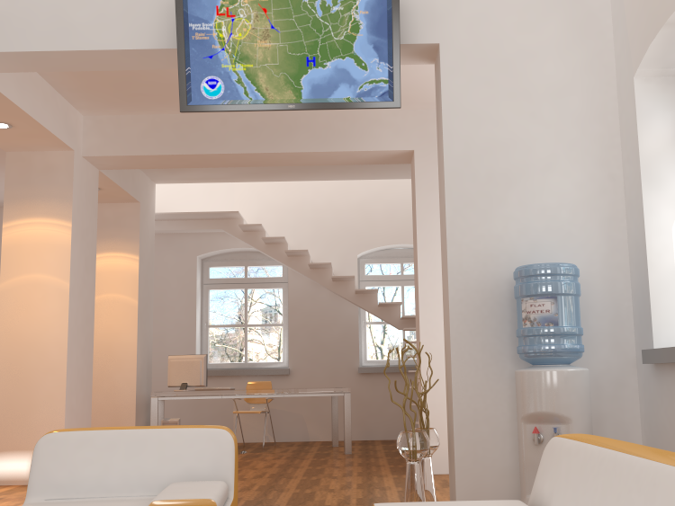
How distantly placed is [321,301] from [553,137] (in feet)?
21.8

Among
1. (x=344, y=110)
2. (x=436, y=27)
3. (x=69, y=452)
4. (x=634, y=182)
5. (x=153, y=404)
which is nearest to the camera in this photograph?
(x=69, y=452)

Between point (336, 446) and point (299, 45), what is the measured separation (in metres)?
6.33

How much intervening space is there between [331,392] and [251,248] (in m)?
3.10

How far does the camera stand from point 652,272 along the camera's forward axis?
456cm

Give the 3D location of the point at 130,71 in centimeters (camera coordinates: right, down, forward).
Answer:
(-169, -149, 660)

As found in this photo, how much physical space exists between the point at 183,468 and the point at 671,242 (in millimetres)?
2991

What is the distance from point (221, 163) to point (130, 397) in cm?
316

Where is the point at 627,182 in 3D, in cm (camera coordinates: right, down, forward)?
(179, -43, 488)

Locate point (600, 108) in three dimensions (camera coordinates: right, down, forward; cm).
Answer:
(167, -92, 503)

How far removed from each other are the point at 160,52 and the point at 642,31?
299cm

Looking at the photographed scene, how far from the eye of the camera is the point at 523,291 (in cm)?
451

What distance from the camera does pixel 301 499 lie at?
5813mm

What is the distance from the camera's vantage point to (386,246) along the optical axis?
11501 millimetres

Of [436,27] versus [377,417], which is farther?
[377,417]

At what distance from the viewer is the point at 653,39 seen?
14.5ft

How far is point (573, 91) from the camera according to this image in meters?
5.06

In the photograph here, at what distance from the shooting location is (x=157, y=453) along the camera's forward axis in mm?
3663

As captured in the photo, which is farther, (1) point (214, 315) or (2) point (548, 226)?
(1) point (214, 315)

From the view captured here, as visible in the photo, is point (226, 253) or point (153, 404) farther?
point (226, 253)

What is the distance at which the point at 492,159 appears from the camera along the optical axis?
197 inches

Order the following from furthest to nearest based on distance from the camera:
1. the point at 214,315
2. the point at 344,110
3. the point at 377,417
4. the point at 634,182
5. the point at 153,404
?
the point at 214,315 → the point at 377,417 → the point at 153,404 → the point at 344,110 → the point at 634,182

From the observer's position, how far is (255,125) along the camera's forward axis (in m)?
7.63
